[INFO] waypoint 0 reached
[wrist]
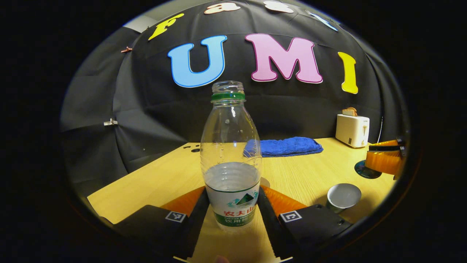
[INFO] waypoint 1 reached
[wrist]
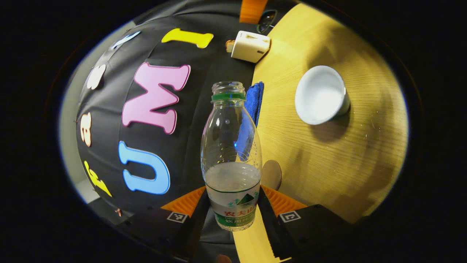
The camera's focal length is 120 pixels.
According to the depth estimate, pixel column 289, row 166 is 17.8 cm from the camera.
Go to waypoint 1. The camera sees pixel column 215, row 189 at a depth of 9.7 cm.
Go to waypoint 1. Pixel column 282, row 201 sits 9.2 cm from the camera.
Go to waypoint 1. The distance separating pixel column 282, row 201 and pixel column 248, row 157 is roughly 6.4 cm.
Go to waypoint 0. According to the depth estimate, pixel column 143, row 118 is 56.7 cm from the camera.
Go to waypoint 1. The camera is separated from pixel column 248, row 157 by 9.6 cm.
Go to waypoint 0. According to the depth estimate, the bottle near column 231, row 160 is 9.1 cm from the camera.
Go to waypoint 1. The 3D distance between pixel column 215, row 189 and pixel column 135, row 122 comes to 54.9 cm.
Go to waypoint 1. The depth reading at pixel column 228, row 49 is 45.2 cm.
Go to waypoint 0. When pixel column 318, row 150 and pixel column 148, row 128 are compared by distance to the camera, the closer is pixel column 318, row 150.
